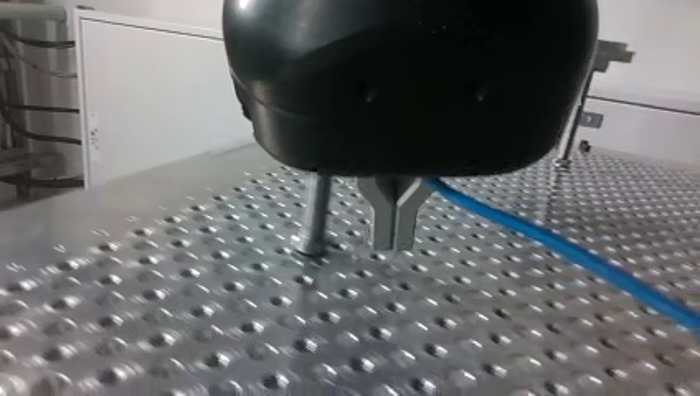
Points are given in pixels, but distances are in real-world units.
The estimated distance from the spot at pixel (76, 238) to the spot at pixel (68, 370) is 8.9 cm.
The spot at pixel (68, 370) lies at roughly 14.0 cm from the camera.
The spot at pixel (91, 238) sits 21.5 cm from the camera.
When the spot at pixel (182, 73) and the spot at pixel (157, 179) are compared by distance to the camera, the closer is the spot at pixel (157, 179).
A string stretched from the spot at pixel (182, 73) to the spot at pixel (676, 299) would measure 129.3 cm.
